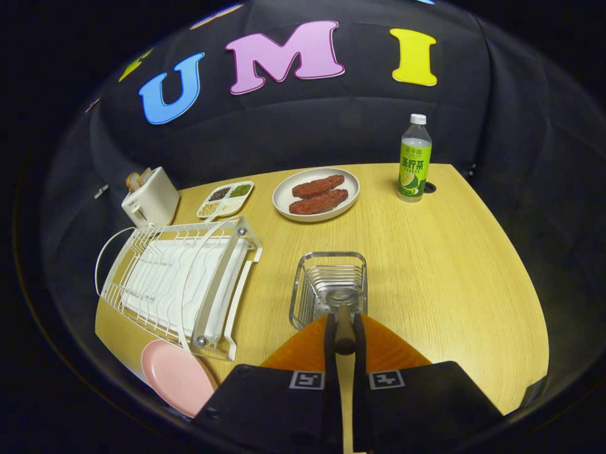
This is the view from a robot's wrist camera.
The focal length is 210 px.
farther from camera: the white dish rack at pixel 177,284 than the wooden table at pixel 455,277? Yes or no?
yes

Distance of the spoon at pixel 342,296 from the lens, in mm?
240

Check if point 302,125 is closer to camera than the green drink bottle at pixel 415,161. Yes or no?
no

Which is closer to where the photo was taken from, point 516,256 or point 515,167?
point 516,256

How far away from the viewer does point 488,175 sit, in mm?
582

distance camera point 436,157
Measure in mm.
637

Using depth, how far is the spoon at pixel 342,296 from point 302,125, in mm?
598

